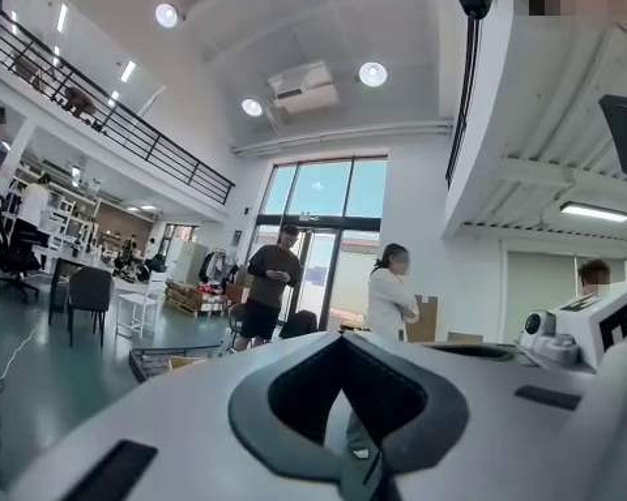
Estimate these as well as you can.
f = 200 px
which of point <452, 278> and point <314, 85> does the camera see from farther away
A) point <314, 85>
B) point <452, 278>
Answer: A)
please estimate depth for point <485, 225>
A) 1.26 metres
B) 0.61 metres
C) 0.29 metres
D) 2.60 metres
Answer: D)
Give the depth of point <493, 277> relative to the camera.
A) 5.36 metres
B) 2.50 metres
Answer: B)
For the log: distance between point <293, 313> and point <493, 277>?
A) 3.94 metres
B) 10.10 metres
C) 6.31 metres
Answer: A)
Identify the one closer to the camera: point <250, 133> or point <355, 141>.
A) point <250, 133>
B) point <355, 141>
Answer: B)
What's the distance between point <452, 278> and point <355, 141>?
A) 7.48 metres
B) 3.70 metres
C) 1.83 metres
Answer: B)
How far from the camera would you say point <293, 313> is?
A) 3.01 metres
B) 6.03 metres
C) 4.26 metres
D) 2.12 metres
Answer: C)
